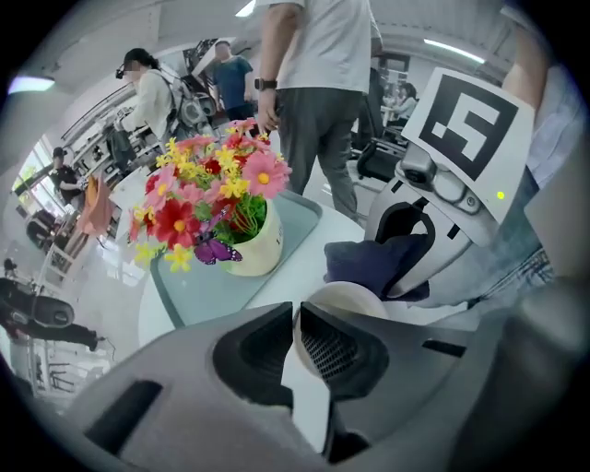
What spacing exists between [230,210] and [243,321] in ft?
0.28

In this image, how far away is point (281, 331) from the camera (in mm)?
87

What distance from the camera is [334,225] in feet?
0.88

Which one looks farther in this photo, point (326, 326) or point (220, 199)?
point (220, 199)

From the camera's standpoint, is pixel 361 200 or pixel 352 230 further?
pixel 361 200

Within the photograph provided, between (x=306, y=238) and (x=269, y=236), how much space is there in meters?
0.09

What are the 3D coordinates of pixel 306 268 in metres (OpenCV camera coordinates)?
(0.019, 0.054, 0.220)

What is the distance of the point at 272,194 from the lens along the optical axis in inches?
3.53

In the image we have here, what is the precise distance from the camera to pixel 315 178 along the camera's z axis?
1549 mm

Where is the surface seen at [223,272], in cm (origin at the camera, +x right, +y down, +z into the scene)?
(-12.0, 6.3, 21.7)

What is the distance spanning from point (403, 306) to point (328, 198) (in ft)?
4.19

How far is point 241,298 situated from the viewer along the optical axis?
0.19 meters

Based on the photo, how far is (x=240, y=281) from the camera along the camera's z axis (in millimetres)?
208

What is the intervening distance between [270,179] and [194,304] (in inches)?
9.03

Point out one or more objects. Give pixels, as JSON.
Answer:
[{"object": "person", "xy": [323, 83]}]

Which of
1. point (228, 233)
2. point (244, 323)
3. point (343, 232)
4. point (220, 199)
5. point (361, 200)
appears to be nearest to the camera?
point (244, 323)

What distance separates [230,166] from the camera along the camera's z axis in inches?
3.41

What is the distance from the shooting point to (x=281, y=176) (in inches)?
3.81
